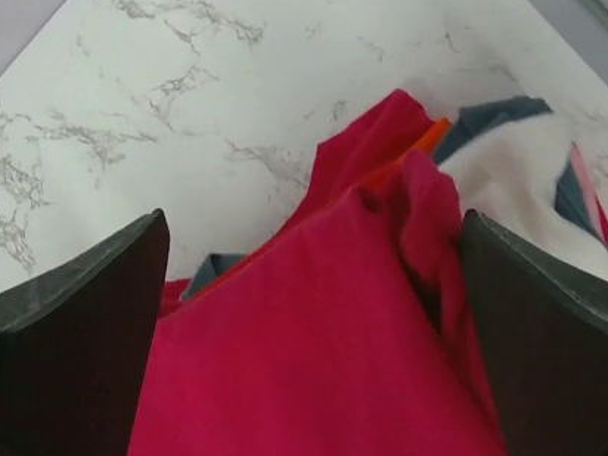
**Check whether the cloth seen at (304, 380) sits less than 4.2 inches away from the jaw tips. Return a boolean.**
True

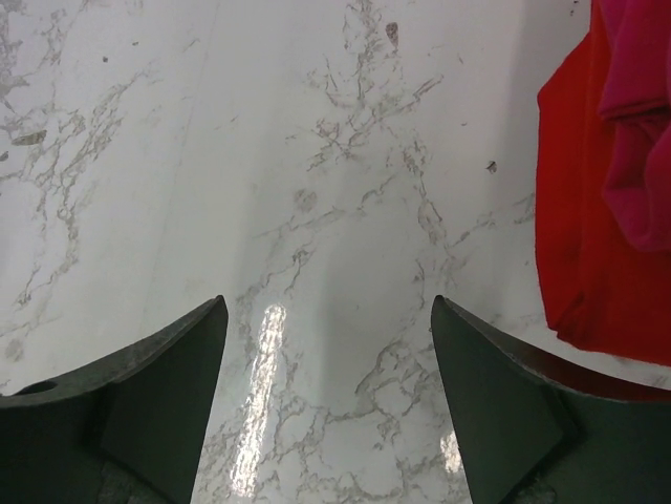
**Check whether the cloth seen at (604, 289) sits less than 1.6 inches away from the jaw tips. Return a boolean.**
False

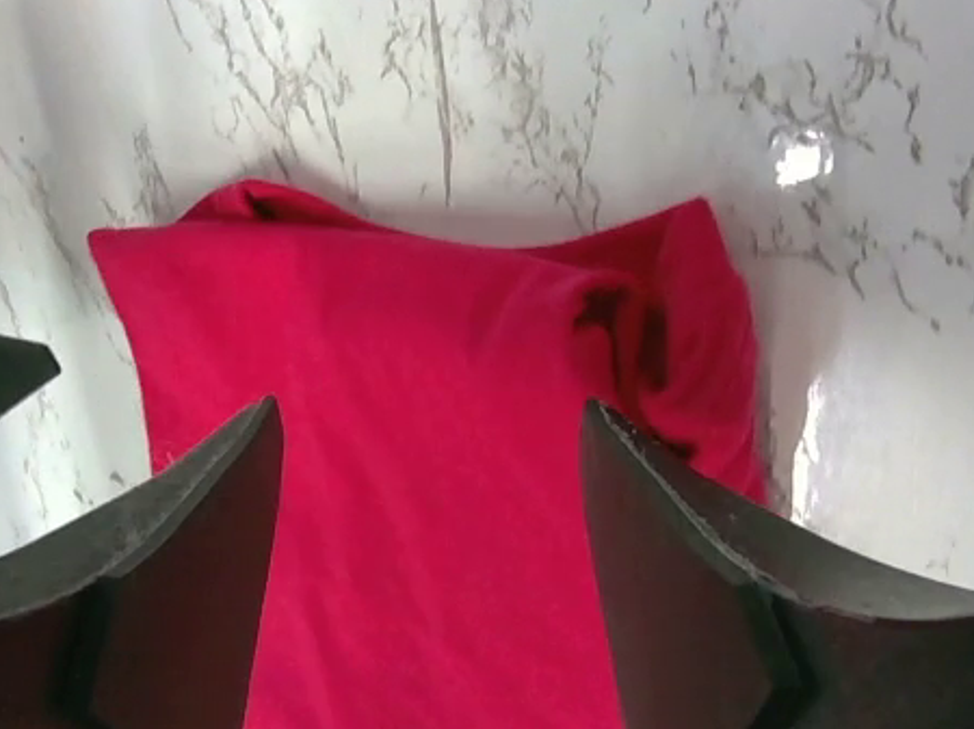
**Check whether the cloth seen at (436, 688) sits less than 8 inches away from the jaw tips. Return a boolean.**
True

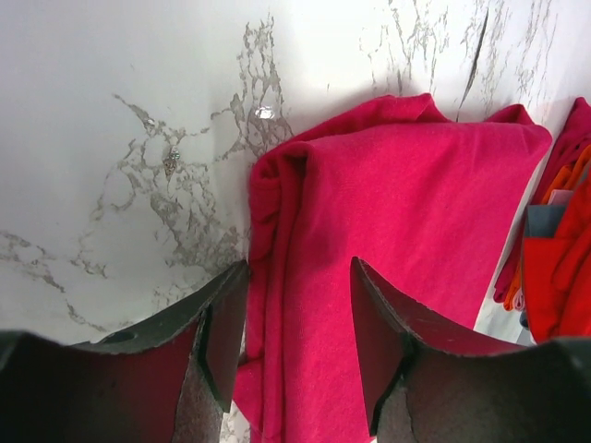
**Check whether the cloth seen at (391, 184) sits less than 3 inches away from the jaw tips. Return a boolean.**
True

